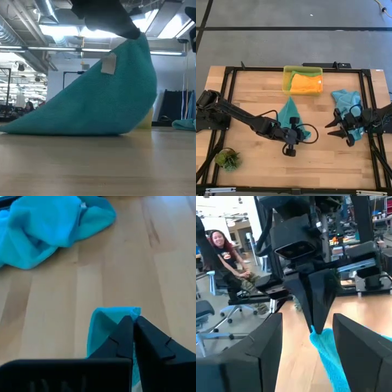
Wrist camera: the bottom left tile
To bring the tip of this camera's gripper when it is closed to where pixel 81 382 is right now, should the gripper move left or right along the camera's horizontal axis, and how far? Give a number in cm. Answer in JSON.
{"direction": "left", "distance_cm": 2.6}

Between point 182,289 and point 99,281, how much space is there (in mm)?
138

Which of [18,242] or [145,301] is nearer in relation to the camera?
[145,301]

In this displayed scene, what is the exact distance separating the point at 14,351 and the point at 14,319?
0.192 ft

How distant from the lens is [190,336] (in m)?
0.226

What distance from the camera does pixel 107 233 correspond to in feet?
1.206

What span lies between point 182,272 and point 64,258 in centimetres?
22.5

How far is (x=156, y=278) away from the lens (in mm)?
284

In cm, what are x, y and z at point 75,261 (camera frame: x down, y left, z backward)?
(-6.3, 4.3, -35.3)

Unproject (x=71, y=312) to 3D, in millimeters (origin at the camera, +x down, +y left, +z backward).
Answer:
(30, 43, -299)

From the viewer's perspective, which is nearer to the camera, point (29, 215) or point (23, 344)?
point (23, 344)

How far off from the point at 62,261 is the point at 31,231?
0.076 meters

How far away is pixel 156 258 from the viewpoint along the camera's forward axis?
0.303 m

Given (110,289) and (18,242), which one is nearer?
(110,289)

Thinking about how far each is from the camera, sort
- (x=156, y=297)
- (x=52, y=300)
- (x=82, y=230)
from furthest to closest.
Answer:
(x=82, y=230), (x=52, y=300), (x=156, y=297)

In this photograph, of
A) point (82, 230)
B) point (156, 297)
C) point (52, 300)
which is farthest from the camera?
point (82, 230)

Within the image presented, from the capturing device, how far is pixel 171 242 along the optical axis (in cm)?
31.1

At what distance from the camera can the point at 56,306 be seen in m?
0.312

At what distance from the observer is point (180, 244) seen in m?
0.303

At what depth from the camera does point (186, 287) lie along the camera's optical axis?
0.857 feet

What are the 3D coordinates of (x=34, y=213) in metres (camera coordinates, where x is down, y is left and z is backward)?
(-0.149, 0.116, -0.339)

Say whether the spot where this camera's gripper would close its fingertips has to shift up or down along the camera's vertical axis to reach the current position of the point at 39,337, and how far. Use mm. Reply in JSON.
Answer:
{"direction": "down", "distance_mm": 50}

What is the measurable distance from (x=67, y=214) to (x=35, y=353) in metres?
0.254

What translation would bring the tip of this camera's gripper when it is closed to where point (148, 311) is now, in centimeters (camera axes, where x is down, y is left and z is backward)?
(0.6, -5.4, -15.3)

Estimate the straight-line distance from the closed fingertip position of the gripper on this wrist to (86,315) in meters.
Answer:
0.185

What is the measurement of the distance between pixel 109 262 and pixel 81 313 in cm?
10.8

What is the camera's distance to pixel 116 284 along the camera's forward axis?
0.300 meters
